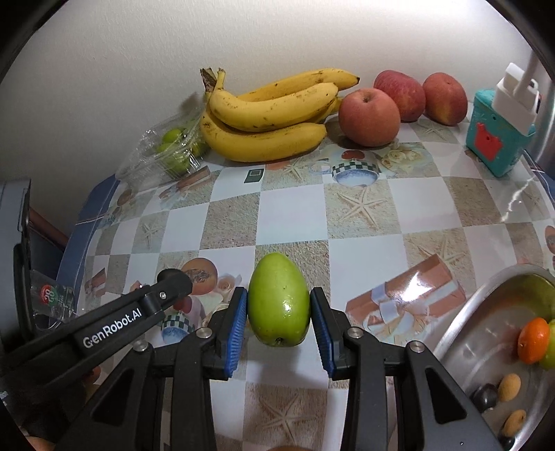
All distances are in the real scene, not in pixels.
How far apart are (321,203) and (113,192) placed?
0.49 meters

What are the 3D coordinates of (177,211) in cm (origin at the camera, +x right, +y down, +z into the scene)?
(-13.2, -3.6, 26.0)

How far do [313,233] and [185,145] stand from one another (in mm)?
212

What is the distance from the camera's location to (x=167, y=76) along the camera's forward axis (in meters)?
0.26

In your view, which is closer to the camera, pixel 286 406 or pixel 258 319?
pixel 258 319

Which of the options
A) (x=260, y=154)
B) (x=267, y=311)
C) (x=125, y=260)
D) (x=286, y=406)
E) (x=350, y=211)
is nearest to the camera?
(x=267, y=311)

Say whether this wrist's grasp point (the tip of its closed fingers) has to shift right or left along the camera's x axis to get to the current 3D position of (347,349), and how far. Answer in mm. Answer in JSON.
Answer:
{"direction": "right", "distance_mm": 27}

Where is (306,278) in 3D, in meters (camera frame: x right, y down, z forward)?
(0.024, 0.032, 0.172)

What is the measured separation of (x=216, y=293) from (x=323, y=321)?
0.13m

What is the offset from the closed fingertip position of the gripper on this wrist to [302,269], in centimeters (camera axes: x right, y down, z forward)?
(2.1, -1.1, 4.7)

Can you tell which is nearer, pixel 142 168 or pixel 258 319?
pixel 258 319

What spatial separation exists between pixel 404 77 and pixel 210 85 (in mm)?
264

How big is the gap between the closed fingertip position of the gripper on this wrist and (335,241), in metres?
0.08

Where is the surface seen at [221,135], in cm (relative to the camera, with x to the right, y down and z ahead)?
(-7.0, -13.3, 24.4)

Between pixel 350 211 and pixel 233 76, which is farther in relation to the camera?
pixel 233 76

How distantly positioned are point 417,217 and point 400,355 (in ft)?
0.46

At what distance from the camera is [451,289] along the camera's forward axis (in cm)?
12.5

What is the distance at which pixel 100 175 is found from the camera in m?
0.46

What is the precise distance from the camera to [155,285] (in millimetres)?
125

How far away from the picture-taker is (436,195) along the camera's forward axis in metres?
0.16

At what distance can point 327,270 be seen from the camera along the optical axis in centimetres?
16.9

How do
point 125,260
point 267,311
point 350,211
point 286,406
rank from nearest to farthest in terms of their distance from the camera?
1. point 267,311
2. point 286,406
3. point 350,211
4. point 125,260

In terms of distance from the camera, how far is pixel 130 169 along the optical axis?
28.3 centimetres

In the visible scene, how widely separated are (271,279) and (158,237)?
20.8cm

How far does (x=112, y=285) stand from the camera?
245mm

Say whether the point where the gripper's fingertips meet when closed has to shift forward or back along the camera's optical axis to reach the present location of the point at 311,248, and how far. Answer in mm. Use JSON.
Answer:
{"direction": "forward", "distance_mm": 52}

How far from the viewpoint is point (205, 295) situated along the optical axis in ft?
0.64
